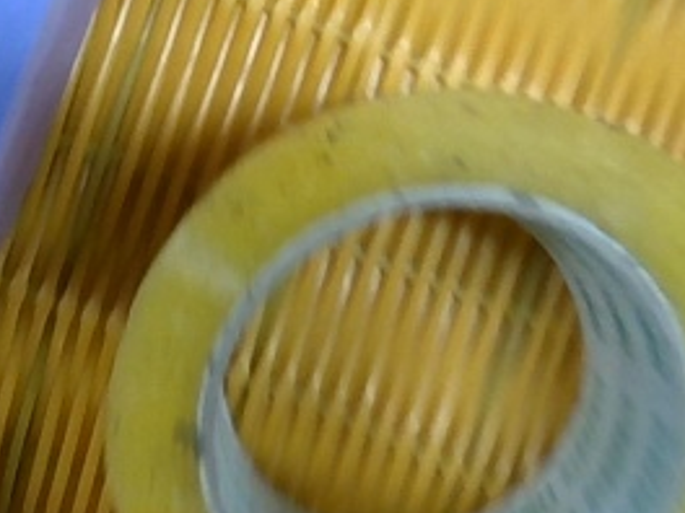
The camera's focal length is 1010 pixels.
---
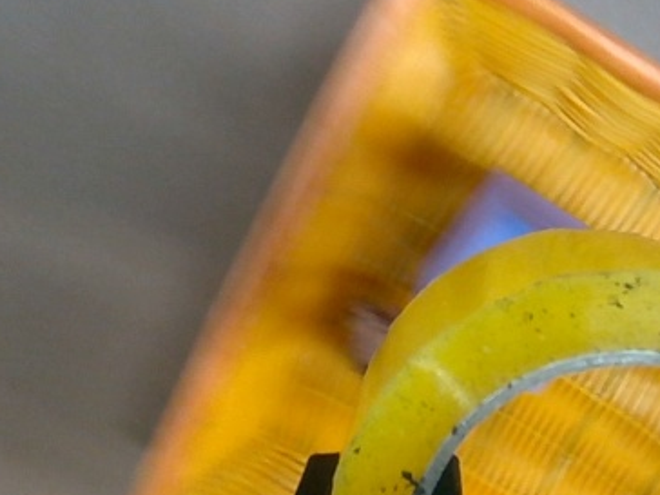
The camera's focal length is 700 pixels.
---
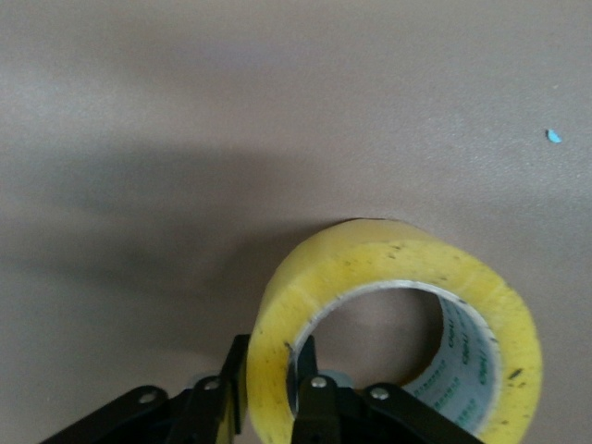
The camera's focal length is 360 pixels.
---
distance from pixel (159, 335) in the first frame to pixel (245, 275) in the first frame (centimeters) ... 1.6
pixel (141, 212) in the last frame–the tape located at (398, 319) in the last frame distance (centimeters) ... 13.8
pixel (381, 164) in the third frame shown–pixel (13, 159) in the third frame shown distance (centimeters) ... 18.3
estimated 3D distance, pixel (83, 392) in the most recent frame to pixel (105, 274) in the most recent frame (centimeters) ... 7.2
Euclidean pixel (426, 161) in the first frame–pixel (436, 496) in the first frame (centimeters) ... 8.4
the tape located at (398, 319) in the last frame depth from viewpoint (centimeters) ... 17.6
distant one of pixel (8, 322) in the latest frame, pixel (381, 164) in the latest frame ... pixel (8, 322) in the latest frame
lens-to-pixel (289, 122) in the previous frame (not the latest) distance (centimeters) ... 33.1
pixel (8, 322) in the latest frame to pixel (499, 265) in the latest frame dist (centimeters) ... 25.7
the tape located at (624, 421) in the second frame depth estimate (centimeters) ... 33.6
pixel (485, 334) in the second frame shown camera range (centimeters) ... 11.8
